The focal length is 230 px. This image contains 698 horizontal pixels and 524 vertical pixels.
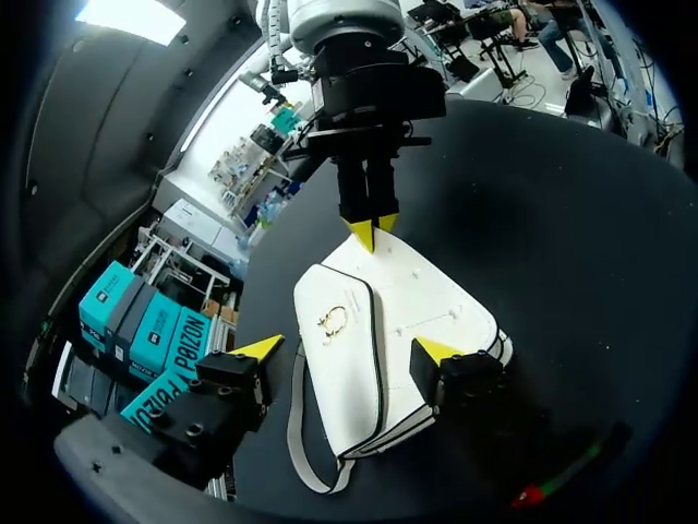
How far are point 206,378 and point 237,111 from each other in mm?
5889

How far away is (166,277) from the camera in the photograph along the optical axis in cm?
287.2

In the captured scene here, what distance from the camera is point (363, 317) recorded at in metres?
0.174

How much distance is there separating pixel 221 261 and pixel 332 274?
14.689 feet

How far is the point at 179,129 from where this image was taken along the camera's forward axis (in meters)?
3.697

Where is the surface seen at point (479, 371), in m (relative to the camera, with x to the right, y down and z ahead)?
(0.046, 0.039, 0.065)

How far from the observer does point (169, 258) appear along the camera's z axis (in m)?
3.196

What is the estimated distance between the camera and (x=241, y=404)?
0.200 feet

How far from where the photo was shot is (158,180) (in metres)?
3.933

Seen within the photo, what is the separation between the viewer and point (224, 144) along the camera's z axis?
4425mm

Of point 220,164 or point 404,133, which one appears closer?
point 404,133

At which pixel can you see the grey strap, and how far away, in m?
(298, 437), 0.205 m

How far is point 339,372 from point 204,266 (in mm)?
4301

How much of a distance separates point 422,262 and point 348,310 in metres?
0.072

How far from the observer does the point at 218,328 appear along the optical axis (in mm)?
910

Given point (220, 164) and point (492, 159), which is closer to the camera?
point (492, 159)

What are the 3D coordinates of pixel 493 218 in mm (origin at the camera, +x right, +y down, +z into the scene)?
(131, -37, 177)

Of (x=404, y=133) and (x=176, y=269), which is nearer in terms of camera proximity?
(x=404, y=133)
